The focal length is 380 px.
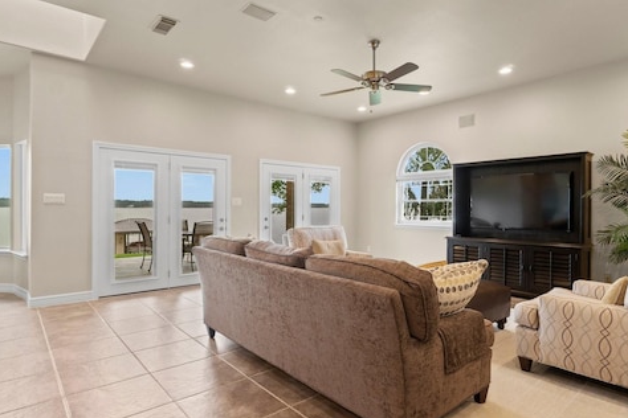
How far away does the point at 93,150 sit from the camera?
509 centimetres

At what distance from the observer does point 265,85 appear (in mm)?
5687

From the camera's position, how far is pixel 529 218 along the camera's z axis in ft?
16.4

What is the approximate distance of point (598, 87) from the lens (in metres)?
4.69

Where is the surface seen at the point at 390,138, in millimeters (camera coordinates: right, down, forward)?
(1508, -1377, 7320)

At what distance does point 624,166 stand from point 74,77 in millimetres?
6696

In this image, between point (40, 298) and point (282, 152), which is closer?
point (40, 298)

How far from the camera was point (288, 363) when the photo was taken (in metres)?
2.41

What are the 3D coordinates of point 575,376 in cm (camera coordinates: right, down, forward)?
(188, 120, 257)

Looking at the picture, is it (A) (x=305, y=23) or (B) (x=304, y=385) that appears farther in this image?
(A) (x=305, y=23)

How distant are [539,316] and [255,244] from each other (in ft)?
6.94

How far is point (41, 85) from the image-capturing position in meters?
4.75

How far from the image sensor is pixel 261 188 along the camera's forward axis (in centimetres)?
659

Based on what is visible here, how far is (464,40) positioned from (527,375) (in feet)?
11.2

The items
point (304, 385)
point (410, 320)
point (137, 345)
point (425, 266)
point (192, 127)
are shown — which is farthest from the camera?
point (192, 127)

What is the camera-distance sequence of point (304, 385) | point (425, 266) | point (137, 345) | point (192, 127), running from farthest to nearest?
point (192, 127) > point (425, 266) > point (137, 345) > point (304, 385)

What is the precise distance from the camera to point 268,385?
100.0 inches

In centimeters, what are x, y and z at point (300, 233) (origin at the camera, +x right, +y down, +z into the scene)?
(-19, 36, 543)

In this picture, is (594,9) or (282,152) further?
(282,152)

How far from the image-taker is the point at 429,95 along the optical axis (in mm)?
6045

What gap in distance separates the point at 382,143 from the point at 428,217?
1.78 m

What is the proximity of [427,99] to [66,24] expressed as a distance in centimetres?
512

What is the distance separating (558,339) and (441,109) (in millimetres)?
4790
